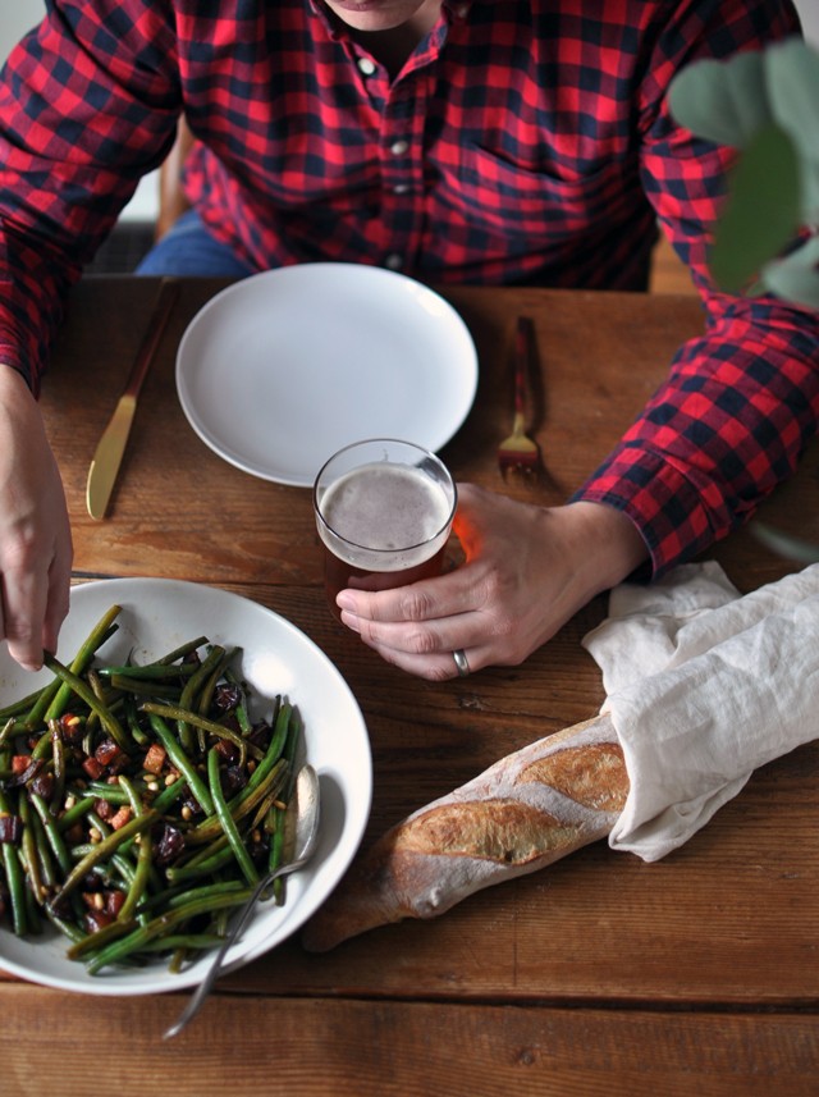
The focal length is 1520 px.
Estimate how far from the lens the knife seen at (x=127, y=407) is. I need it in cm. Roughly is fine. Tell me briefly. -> 130 cm.
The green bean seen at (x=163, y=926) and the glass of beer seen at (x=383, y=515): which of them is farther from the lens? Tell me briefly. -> The glass of beer, I'd say.
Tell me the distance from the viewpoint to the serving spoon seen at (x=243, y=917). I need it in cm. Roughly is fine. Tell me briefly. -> I'd estimate 100 cm.
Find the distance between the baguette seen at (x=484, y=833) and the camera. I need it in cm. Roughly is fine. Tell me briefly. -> Roughly 104 cm from the viewpoint.
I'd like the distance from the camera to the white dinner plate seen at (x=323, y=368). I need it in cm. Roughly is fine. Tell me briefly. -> 136 cm.
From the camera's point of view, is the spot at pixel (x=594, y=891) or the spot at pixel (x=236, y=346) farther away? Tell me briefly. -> The spot at pixel (x=236, y=346) is further away.
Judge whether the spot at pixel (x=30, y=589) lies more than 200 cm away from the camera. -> nope
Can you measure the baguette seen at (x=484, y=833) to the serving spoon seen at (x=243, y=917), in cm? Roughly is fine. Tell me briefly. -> I'd say 17 cm.
